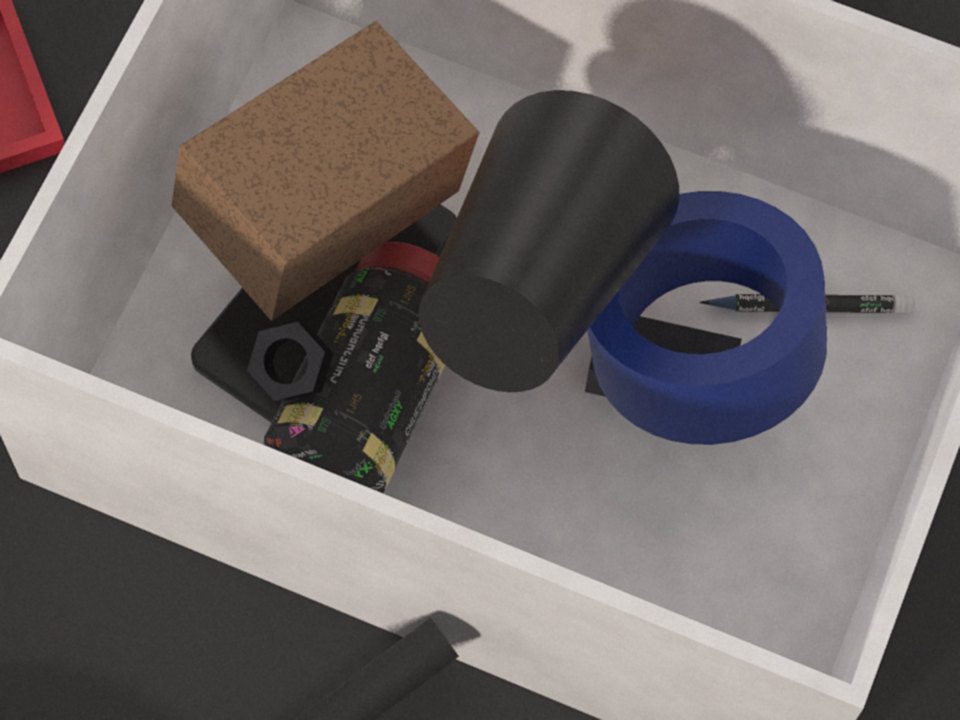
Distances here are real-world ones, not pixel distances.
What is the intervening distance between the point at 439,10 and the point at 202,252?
0.170 metres

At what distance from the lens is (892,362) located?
3.891ft

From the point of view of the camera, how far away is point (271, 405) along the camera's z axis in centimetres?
116.1

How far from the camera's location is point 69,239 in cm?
106.5

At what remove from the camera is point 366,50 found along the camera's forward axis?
3.673 ft

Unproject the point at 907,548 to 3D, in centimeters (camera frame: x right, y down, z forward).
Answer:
(17.3, 7.6, 97.3)

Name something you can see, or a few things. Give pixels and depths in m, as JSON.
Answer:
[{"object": "cup", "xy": [546, 237], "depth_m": 0.991}, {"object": "pen", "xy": [832, 303], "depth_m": 1.188}]

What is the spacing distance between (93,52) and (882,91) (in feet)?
1.354

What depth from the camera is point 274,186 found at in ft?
3.543

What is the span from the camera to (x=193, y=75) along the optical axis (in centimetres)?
115.0

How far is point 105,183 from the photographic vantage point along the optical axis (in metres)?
1.084

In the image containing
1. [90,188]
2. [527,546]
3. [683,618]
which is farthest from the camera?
[527,546]

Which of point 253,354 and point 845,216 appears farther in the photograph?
point 845,216

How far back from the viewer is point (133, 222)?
1.148 m

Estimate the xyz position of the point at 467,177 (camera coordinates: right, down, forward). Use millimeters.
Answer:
(-6, -93, 1220)

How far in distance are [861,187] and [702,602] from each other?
0.224 meters

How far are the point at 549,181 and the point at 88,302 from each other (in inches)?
9.81
